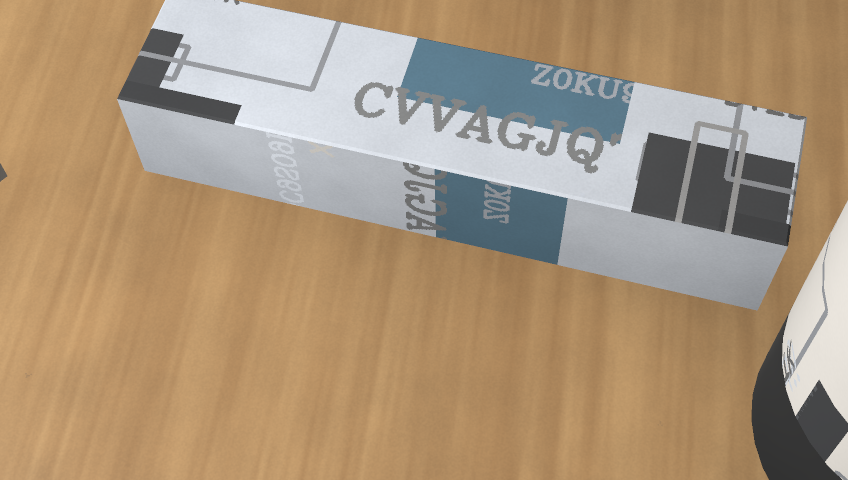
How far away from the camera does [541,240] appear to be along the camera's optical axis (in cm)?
38.7

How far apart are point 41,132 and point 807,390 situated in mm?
266

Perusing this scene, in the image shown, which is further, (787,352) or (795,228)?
(795,228)

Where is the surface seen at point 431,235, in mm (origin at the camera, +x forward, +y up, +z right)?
(403, 1, 2)

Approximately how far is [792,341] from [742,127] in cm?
7.6

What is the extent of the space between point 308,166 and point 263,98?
0.082 feet

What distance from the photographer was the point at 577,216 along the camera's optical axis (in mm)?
370

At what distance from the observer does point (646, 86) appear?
38.1 centimetres

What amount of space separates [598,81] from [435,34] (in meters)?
0.085

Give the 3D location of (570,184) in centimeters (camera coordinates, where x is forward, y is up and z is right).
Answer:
(36.4, 1.6, 4.3)

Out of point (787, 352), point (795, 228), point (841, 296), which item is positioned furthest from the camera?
point (795, 228)

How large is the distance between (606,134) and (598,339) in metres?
0.064

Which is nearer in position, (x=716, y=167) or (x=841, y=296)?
(x=841, y=296)

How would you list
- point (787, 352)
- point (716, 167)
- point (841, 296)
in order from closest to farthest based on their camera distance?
point (841, 296)
point (787, 352)
point (716, 167)

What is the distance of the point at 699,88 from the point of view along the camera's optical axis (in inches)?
17.03

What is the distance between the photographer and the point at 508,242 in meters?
0.394

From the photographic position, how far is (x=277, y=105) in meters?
0.380

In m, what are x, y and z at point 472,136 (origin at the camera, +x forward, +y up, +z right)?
(0.373, 0.031, 0.015)

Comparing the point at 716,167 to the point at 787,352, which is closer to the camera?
the point at 787,352

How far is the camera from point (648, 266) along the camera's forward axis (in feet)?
1.258

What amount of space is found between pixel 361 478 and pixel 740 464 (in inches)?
4.37

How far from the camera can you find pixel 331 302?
393mm

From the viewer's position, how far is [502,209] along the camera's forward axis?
1.240 ft
